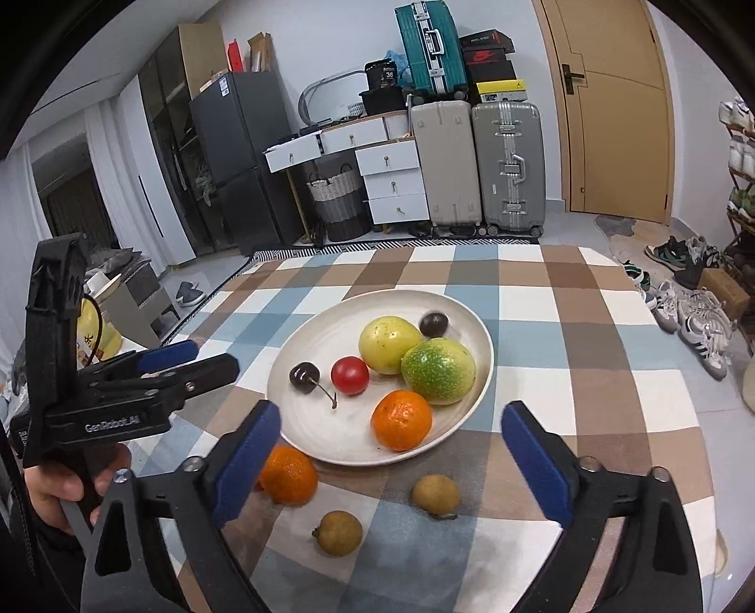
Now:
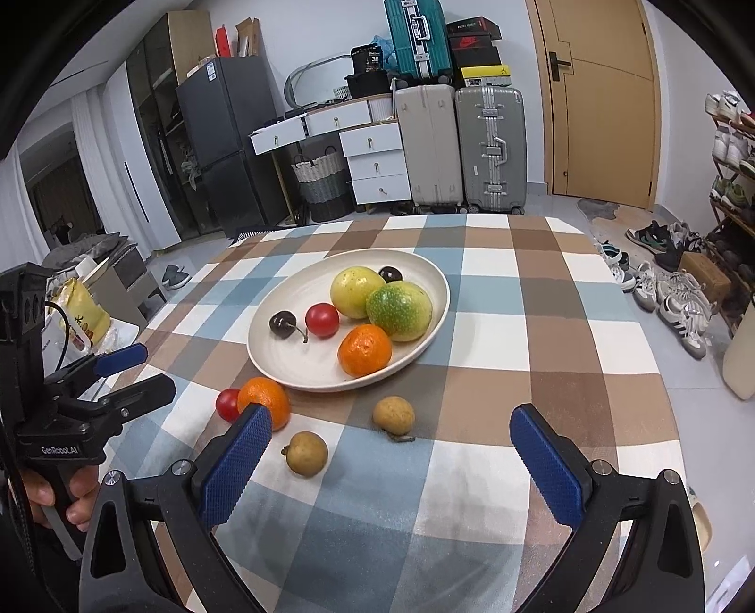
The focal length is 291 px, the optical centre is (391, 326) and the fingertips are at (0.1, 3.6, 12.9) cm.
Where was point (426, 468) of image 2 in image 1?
[468, 547]
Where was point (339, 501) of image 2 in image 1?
[374, 580]
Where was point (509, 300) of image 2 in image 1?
[551, 350]
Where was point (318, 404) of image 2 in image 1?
[348, 475]
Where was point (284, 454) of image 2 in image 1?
[315, 535]
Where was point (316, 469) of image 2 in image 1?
[349, 549]
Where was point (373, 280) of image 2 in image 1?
[407, 334]
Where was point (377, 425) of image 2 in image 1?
[417, 504]
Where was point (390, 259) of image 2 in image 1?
[422, 302]
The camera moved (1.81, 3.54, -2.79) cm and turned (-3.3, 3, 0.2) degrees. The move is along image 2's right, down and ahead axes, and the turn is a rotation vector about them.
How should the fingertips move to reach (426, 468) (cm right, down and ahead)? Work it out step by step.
Same point in image 1: (468, 547)
Lens distortion: too large to triangulate
Depth ≈ 17.4 cm
Right of the camera ≈ 2.3 cm
Down from the camera ≈ 9.4 cm
From the fingertips = (right, down, depth) - fingertips = (2.3, 9.4, 17.4) - (0.1, 3.6, 12.9) = (2.2, 5.8, 4.5) cm
Between the fingers? no
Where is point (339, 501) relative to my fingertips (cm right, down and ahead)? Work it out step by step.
Same point in image 1: (374, 580)
Lens distortion: too large to triangulate
Depth ≈ 16.5 cm
Right of the camera ≈ -3.5 cm
Down from the camera ≈ 11.7 cm
From the fingertips = (right, down, depth) - fingertips = (-3.5, 11.7, 16.5) - (0.1, 3.6, 12.9) = (-3.6, 8.1, 3.6) cm
Between the fingers? no
